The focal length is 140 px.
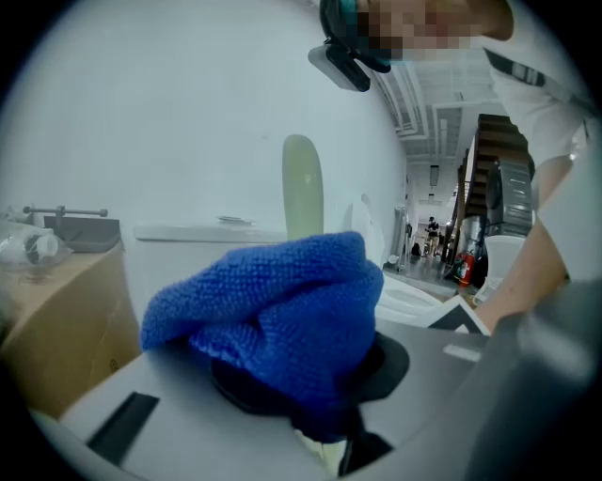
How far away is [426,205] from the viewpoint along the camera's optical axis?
4.464m

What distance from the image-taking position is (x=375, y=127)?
115.0cm

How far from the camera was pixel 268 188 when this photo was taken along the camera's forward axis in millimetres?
516

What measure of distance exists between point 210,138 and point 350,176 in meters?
0.832

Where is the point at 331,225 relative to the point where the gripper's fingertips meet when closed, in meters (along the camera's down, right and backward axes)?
(-0.133, 0.162, -0.696)

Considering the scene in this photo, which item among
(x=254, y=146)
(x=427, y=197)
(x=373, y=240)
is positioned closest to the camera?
(x=254, y=146)

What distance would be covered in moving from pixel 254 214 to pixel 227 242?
0.277m

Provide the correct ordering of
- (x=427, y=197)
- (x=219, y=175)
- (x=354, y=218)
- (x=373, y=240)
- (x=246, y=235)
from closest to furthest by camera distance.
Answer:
(x=246, y=235) → (x=219, y=175) → (x=354, y=218) → (x=373, y=240) → (x=427, y=197)

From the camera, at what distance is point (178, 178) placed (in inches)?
12.27

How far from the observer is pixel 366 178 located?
1.075m

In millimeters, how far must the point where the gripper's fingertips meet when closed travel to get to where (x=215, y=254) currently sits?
201

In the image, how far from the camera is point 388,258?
6.347ft

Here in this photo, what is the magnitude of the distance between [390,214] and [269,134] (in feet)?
6.183

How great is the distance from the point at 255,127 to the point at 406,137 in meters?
2.774

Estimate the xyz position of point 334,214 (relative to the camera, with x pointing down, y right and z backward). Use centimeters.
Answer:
(-14.6, 18.9, -81.0)

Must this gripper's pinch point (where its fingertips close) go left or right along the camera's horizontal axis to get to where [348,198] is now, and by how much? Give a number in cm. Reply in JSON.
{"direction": "right", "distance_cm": 30.1}

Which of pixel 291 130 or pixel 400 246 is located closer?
pixel 291 130

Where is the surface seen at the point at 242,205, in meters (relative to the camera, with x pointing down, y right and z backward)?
(-0.119, -0.206, -0.459)

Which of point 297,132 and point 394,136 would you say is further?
point 394,136

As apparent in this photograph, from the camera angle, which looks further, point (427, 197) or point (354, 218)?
point (427, 197)

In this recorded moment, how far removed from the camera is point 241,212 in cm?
46.1

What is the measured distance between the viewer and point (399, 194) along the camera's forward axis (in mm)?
2085

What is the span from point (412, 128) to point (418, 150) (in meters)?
1.006

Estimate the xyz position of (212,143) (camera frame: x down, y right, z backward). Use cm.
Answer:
(-30.5, -28.3, -35.2)

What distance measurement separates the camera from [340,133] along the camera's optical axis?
2.507ft

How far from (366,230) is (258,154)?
847 mm
